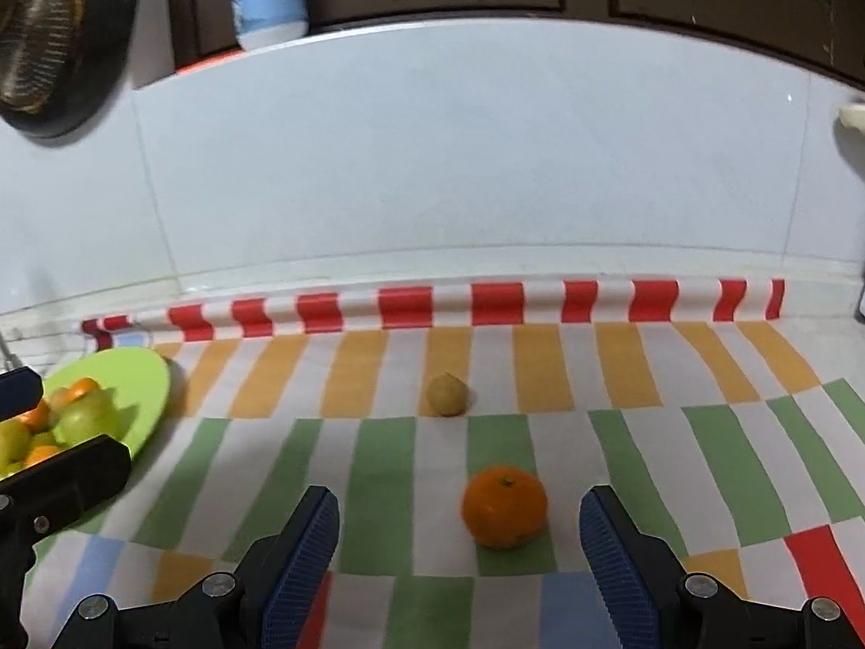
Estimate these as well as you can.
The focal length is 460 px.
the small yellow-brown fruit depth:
295mm
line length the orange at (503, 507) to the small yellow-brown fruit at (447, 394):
103mm
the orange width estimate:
43mm
